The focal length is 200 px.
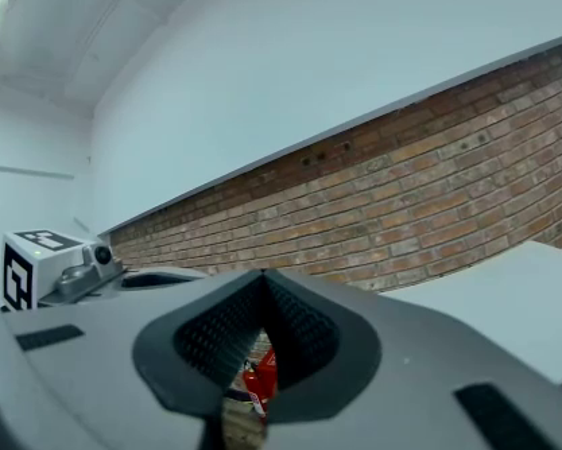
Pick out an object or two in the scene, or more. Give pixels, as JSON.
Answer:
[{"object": "table", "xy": [526, 305]}]

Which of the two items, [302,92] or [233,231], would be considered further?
[233,231]

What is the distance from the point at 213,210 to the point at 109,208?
129.7cm

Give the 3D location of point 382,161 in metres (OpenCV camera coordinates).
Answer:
(0.416, -0.243, 0.758)

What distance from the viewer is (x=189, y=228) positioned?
4.223ft

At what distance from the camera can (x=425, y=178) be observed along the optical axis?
698 mm

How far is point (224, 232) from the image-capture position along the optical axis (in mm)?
1153

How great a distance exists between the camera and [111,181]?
1.553 metres

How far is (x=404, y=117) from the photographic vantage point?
68.6cm

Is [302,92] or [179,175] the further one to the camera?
[179,175]

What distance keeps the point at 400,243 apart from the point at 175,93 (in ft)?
5.001

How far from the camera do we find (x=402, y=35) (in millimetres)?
503

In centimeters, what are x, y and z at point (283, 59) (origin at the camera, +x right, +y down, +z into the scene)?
(2.3, -73.1, 71.9)

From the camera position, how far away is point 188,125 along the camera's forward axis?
101.8 cm

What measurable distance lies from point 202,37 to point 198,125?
67.6cm

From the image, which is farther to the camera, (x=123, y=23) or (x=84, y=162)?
(x=84, y=162)

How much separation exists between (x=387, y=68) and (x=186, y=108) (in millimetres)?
1095

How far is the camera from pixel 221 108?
897 millimetres
